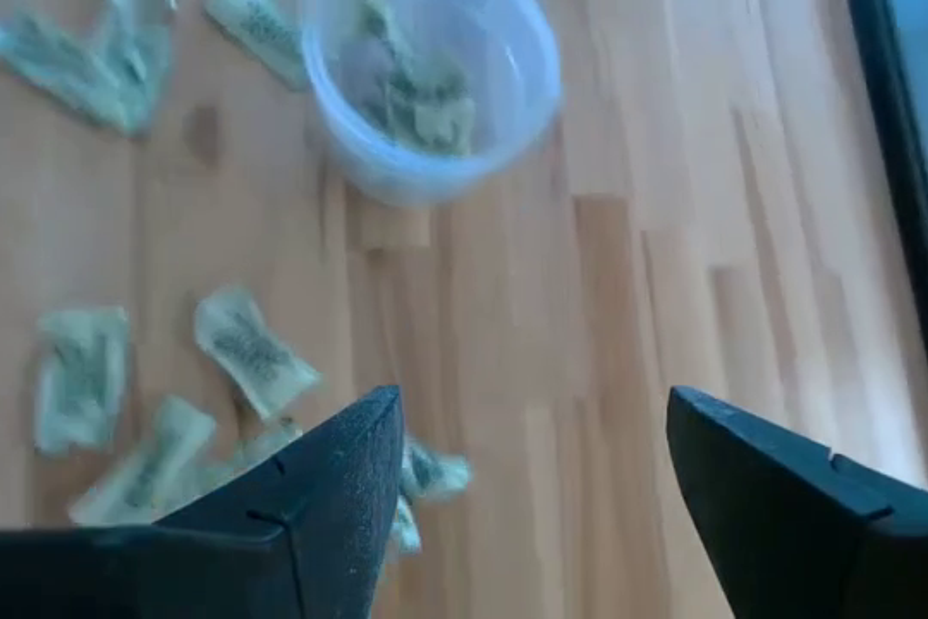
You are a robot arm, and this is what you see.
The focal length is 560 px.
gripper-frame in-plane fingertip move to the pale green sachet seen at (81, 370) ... 0.183 m to the left, 0.049 m down.
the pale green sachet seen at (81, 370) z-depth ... 0.233 m.
